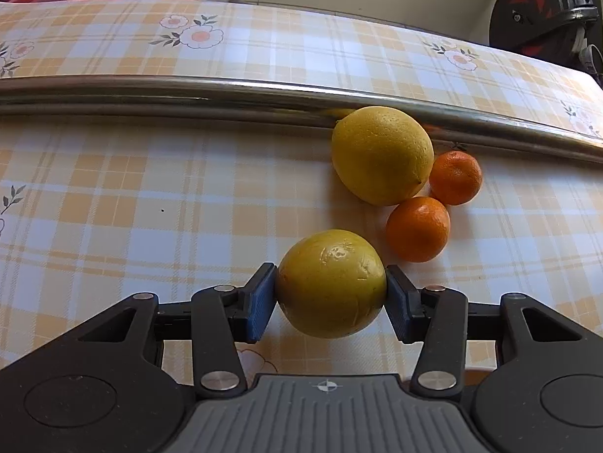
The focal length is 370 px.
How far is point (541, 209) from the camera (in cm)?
26.3
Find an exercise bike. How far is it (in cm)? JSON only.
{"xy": [550, 12], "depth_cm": 93.3}
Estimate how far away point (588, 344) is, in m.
0.059
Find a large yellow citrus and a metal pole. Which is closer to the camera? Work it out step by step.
Large yellow citrus: pixel (383, 152), depth ≈ 19.3 cm
Metal pole: pixel (188, 96), depth ≈ 21.6 cm
Comparison: 19.3 < 21.6
Closer to the camera: large yellow citrus
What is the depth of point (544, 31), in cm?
95.1
